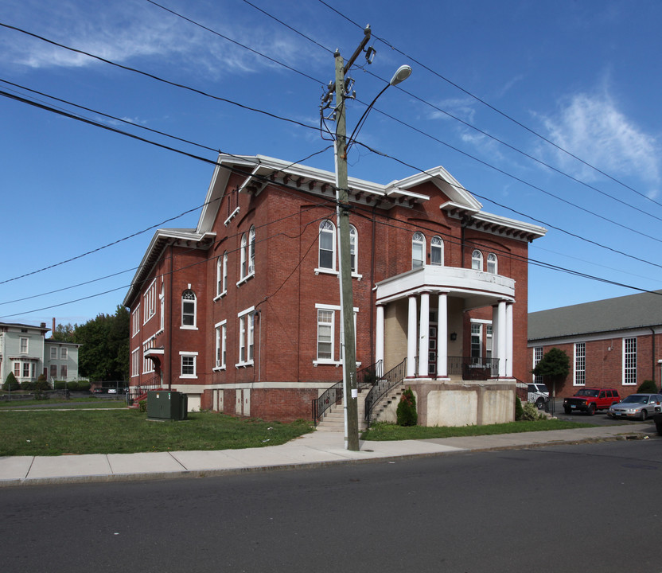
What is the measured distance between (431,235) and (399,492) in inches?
739

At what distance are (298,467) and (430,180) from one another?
56.9 ft

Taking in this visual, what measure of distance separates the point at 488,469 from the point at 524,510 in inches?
161

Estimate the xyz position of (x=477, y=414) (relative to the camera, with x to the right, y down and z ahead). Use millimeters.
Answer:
(5467, 4782, 21812)

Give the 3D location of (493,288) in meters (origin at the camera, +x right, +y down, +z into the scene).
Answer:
(6.44, 0.08, 23.05)

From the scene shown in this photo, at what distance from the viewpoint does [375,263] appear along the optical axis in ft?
84.0

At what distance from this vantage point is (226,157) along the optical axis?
2620cm

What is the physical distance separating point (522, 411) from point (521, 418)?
30 centimetres

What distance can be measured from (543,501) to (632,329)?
1572 inches

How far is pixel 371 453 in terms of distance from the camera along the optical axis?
14617 mm

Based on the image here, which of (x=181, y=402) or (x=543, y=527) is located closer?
(x=543, y=527)

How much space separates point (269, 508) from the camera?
330 inches

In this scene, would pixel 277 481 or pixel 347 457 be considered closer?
pixel 277 481

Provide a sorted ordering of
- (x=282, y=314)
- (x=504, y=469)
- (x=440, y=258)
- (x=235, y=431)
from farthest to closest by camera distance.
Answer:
1. (x=440, y=258)
2. (x=282, y=314)
3. (x=235, y=431)
4. (x=504, y=469)

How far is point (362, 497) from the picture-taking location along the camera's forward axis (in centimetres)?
922

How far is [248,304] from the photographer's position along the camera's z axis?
25438mm

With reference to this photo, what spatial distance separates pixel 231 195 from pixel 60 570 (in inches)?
974

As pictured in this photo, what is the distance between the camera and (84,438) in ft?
52.7

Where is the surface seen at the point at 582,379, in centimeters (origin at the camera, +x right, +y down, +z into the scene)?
(2078, 765, 4806)

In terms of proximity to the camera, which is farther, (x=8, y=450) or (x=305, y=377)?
(x=305, y=377)

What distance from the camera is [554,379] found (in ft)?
164

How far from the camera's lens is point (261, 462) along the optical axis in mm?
12844

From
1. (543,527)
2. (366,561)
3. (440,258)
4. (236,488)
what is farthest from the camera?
(440,258)
